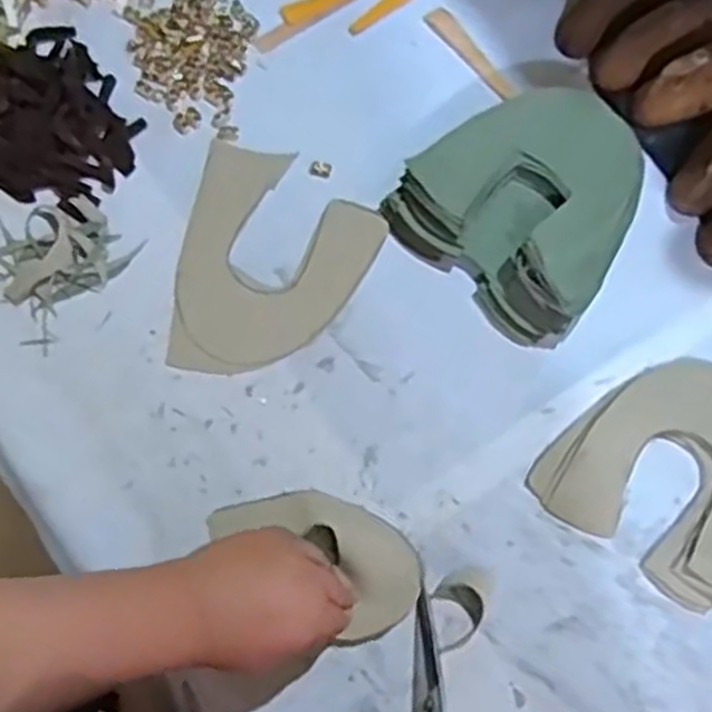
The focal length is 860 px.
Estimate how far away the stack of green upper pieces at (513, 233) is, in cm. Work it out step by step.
Opposite edges: (597, 94), (441, 268)
Real span ≈ 18.2 cm
Span in the image = √((597 - 441)² + (268 - 94)²) = 234 px
Distance from the camera = focal length × real span / span in the image = 860 × 18.2 / 234 = 66.9 cm
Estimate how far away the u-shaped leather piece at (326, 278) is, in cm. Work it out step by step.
Opposite edges: (292, 154), (229, 374)
Real span ≈ 18.1 cm
Span in the image = √((292 - 229)² + (374 - 154)²) = 229 px
Distance from the camera = focal length × real span / span in the image = 860 × 18.1 / 229 = 68.0 cm
